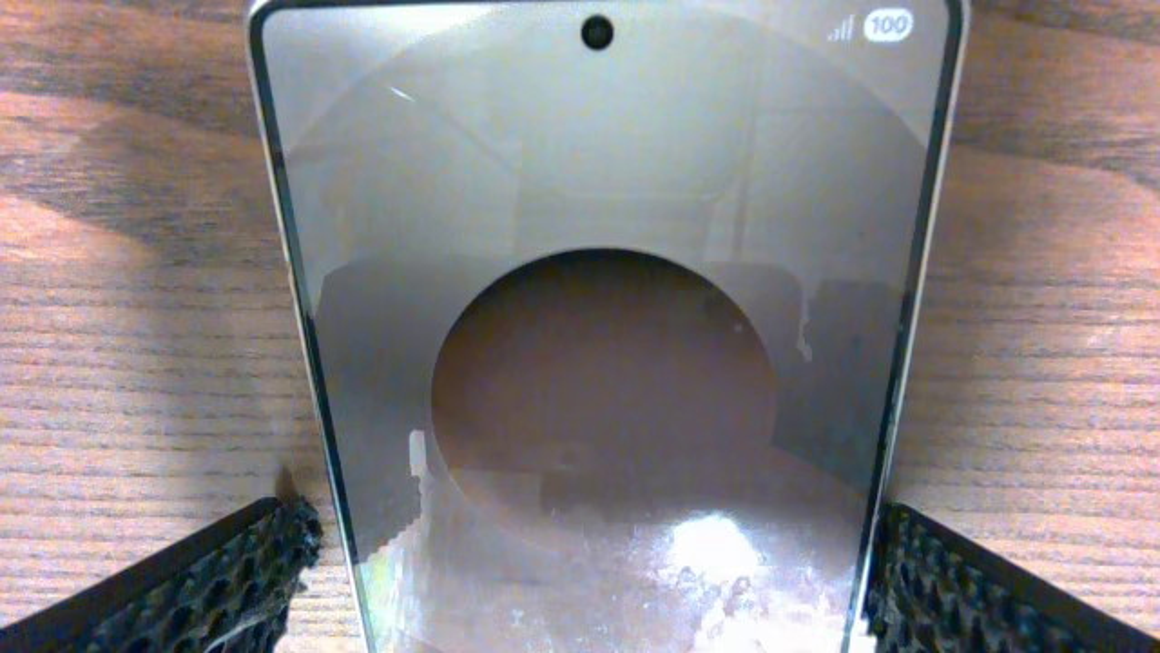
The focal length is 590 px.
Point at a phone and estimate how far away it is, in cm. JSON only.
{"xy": [606, 189], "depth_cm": 6.8}
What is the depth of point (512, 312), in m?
0.07
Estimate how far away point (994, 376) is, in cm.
8.6
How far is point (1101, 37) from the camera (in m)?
0.07
